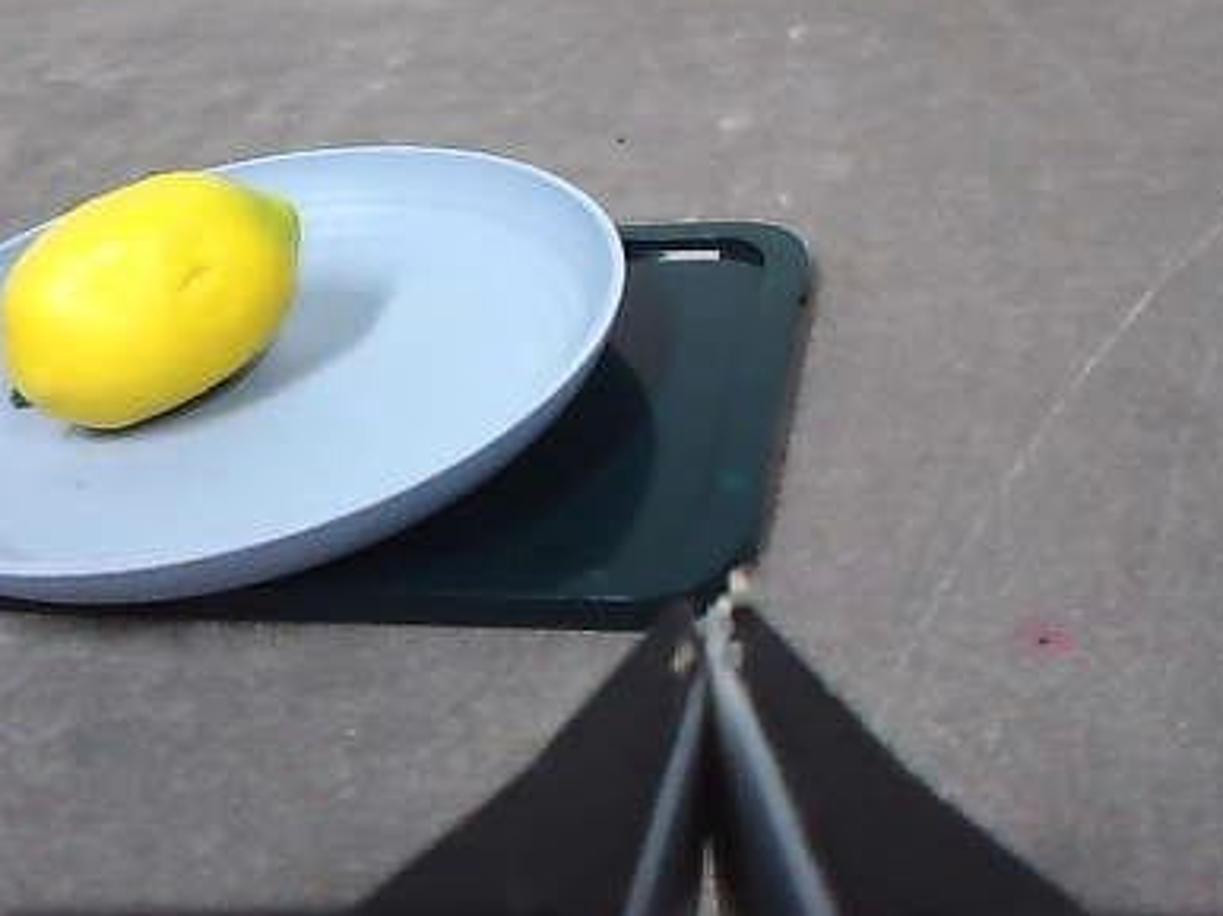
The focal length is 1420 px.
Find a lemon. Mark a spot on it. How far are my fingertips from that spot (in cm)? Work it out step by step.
Where the fingertips would meet: pixel (721, 706), depth ~ 12.3 cm
Lemon: pixel (160, 286), depth ~ 34.2 cm
Forward = object depth - fingertip depth = 34.2 - 12.3 = 21.9 cm
Right of the fingertips ~ -13.2 cm
Down from the fingertips ~ -4.8 cm
Straight-line distance = sqrt(forward**2 + right**2 + down**2) = sqrt(21.9**2 + (-13.2)**2 + (-4.8)**2) = 26.0 cm
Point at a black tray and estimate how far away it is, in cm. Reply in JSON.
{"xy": [632, 508], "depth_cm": 32.8}
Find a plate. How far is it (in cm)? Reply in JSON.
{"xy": [464, 274], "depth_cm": 41.2}
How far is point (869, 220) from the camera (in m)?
0.436
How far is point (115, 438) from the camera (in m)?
0.365
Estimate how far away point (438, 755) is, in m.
0.280
